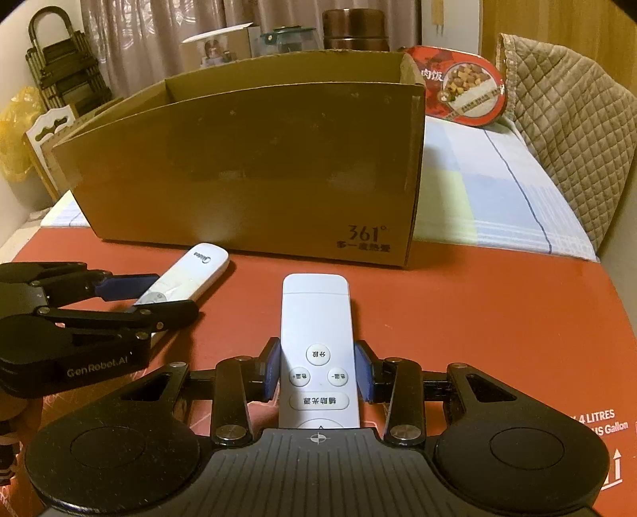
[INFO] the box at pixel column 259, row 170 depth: 17.3 centimetres
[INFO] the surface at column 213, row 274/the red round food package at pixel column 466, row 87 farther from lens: The red round food package at pixel column 466, row 87
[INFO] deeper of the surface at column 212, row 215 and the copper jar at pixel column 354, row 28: The copper jar at pixel column 354, row 28
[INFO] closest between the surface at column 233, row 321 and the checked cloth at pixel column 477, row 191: The surface at column 233, row 321
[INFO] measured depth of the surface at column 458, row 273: 20.6 centimetres
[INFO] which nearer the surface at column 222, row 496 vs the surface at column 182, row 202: The surface at column 222, row 496
